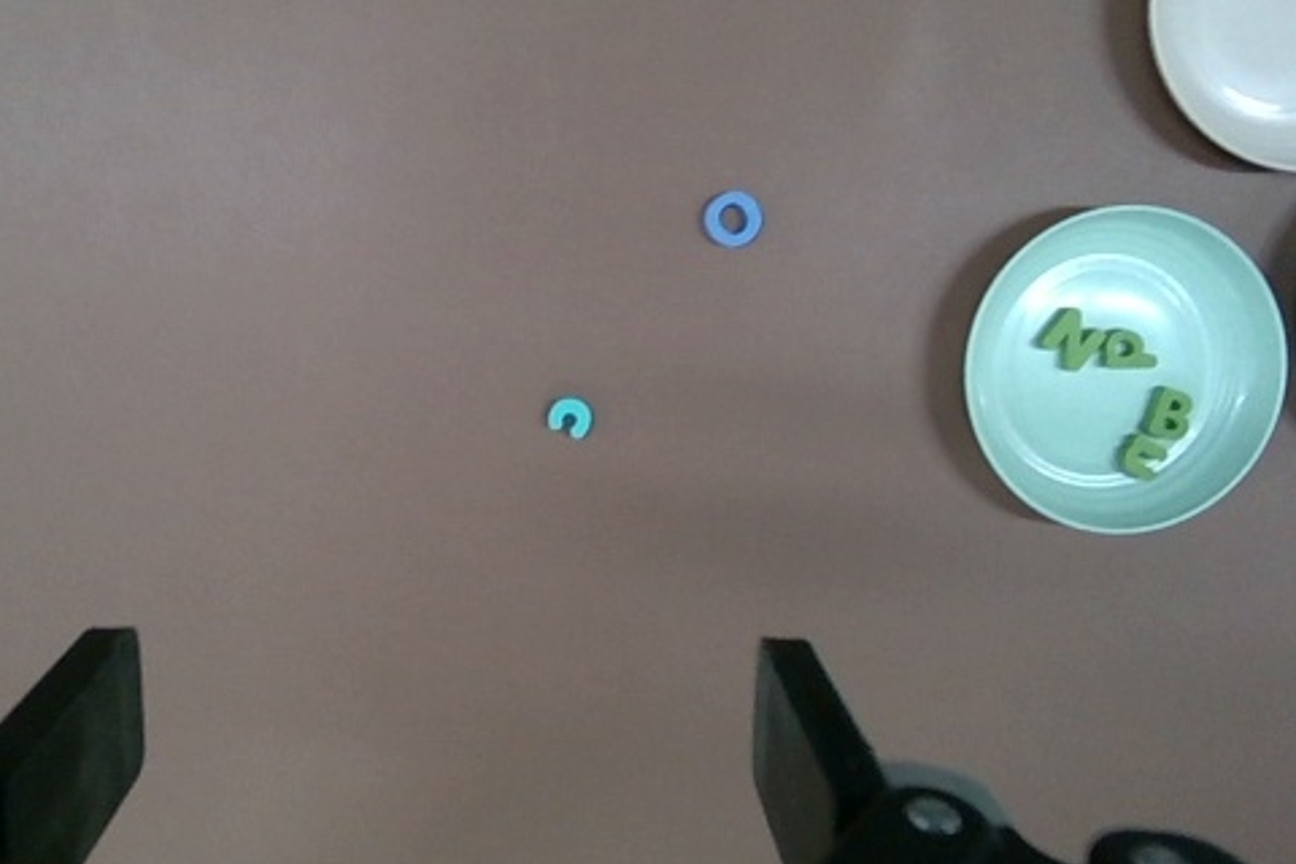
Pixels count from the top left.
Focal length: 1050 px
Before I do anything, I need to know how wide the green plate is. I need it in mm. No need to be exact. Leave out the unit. 197
